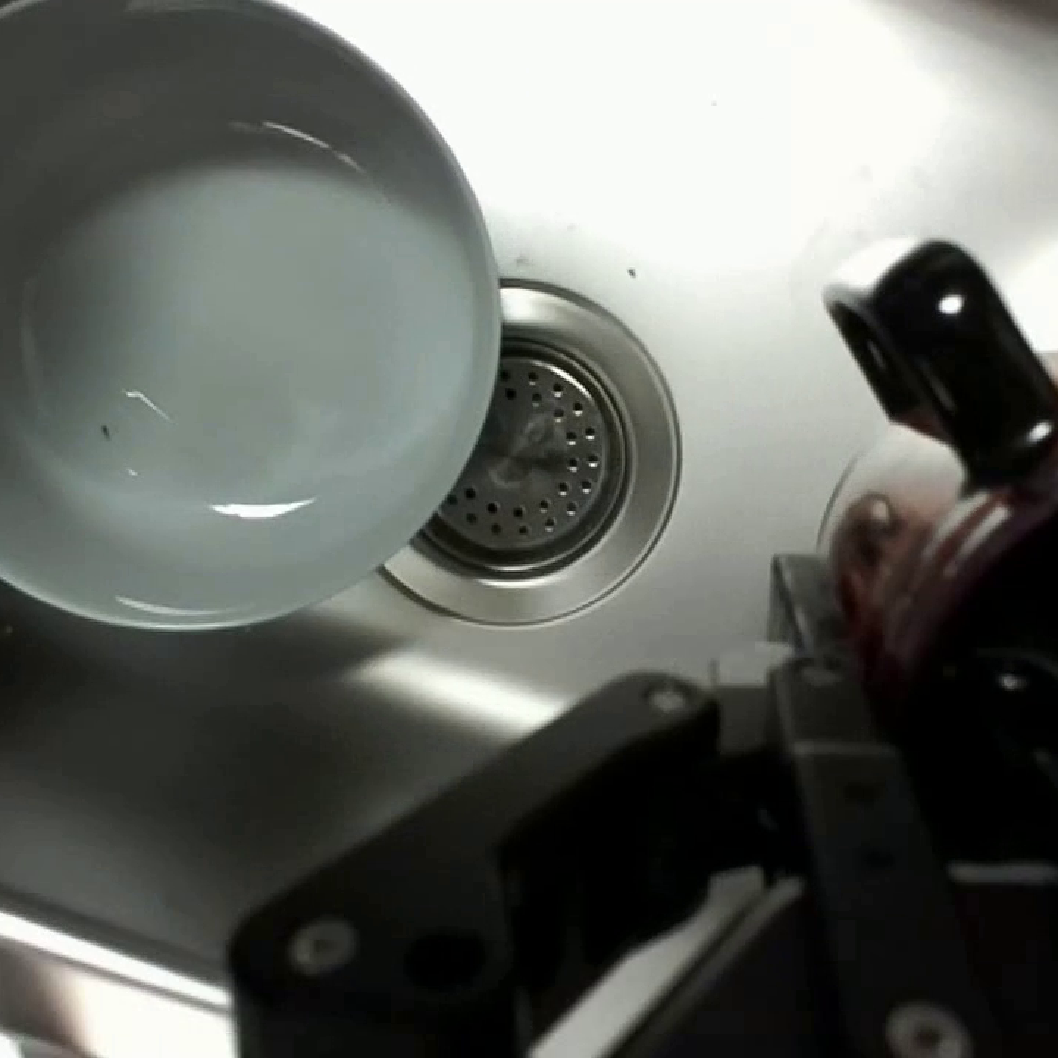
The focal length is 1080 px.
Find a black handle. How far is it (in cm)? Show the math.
Location: (966, 362)
Edges: (886, 264), (1023, 476)
Apparent size = √((1023 − 886)² + (476 − 264)²) = 252 px
Real size ≈ 3.2 cm
Distance from the camera = focal length × real size ÷ apparent size = 1080 × 3.2 ÷ 252 = 13.7 cm
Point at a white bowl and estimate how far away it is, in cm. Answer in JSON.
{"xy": [169, 318], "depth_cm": 35.7}
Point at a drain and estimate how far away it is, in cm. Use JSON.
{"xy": [551, 470], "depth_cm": 37.7}
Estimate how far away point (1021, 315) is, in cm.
37.2
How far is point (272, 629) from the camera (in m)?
0.381
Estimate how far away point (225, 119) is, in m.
0.349
